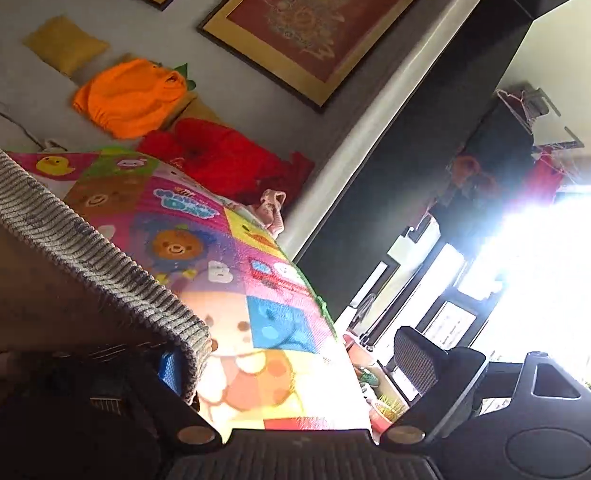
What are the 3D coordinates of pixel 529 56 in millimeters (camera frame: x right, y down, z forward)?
(1388, -1112, 1579)

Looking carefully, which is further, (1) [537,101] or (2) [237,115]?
(1) [537,101]

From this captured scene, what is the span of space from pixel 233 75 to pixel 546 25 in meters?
1.689

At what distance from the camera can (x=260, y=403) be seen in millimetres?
385

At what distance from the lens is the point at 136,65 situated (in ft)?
4.118

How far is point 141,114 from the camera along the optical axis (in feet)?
3.913

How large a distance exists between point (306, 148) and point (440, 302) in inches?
89.07

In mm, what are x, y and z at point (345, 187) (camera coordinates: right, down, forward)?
(155, -163, 1100)

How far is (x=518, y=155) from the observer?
1.852 meters

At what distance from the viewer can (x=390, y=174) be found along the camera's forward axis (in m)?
1.210

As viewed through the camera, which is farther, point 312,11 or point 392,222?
point 312,11

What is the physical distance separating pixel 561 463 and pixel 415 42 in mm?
1309

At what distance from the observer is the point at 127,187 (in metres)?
0.723

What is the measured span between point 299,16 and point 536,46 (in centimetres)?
137.3

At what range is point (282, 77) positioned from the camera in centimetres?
144.0

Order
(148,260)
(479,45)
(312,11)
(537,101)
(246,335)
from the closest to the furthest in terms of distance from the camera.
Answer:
1. (246,335)
2. (148,260)
3. (479,45)
4. (312,11)
5. (537,101)

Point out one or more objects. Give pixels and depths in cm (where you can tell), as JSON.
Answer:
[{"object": "ribbed hem", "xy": [73, 230]}, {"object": "bright window", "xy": [583, 268]}, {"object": "dark cabinet", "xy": [416, 154], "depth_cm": 122.7}]

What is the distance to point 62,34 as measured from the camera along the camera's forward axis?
1209mm
